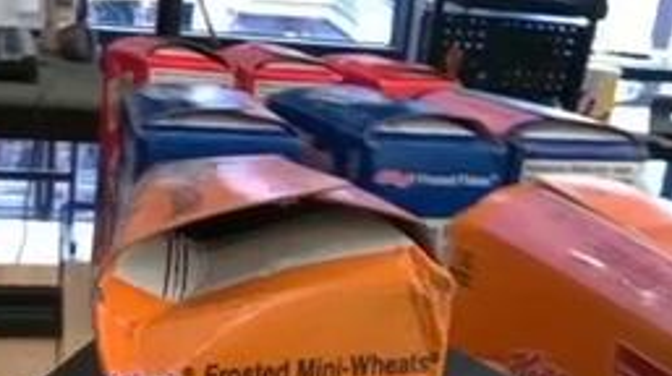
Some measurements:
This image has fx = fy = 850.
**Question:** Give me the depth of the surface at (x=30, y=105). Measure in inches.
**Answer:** Roughly 40.9 inches

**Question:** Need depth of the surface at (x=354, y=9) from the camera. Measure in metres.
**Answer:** Roughly 3.680 metres

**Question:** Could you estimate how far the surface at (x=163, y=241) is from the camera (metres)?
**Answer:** Roughly 0.091 metres

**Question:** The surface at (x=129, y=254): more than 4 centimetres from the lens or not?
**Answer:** Yep

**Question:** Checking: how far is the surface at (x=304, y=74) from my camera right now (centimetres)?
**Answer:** Roughly 35.2 centimetres

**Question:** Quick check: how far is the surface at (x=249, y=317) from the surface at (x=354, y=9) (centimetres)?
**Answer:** Roughly 367.9 centimetres

